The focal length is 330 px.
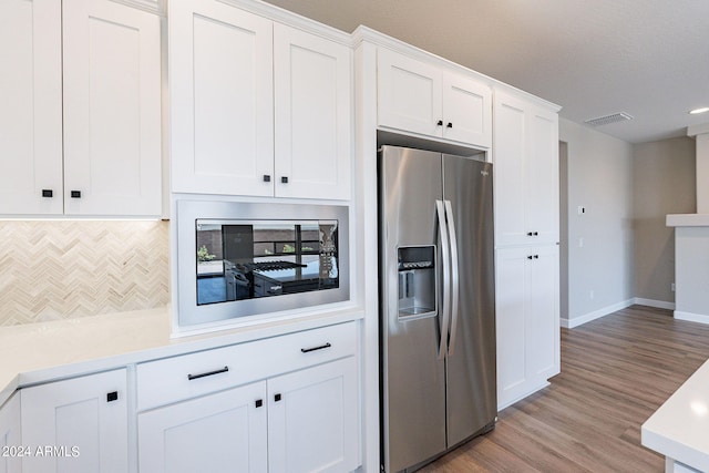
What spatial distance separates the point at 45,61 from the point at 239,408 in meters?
1.63

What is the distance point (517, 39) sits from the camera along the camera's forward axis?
2.40 metres

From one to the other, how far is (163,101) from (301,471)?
1890mm

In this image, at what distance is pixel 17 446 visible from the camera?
1036 millimetres

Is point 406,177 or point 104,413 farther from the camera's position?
point 406,177

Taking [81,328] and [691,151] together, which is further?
[691,151]

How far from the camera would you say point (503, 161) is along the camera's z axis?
237 centimetres

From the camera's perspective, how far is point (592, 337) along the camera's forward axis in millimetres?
4105

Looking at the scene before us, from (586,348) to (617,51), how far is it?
3.03 m

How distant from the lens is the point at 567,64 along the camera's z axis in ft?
9.21

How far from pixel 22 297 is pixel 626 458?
343 centimetres

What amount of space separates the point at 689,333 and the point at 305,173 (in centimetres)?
540

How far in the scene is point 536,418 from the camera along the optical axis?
2.40 meters

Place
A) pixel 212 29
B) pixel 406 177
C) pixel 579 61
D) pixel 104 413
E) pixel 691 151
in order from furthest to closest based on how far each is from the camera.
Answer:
pixel 691 151 → pixel 579 61 → pixel 406 177 → pixel 212 29 → pixel 104 413

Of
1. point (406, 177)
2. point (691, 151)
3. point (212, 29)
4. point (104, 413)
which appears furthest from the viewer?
point (691, 151)

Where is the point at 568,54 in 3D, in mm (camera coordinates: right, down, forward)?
(1724, -1461, 2635)

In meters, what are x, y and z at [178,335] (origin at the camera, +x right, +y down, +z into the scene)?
(-0.72, 0.41, 1.35)

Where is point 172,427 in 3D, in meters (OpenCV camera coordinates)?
(-0.71, 0.75, 1.28)

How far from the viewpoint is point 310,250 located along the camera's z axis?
5.56 ft

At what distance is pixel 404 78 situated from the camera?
1.87m

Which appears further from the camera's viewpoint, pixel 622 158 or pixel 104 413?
pixel 622 158

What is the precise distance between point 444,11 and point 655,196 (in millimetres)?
5683

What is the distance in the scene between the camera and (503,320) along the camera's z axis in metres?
2.40
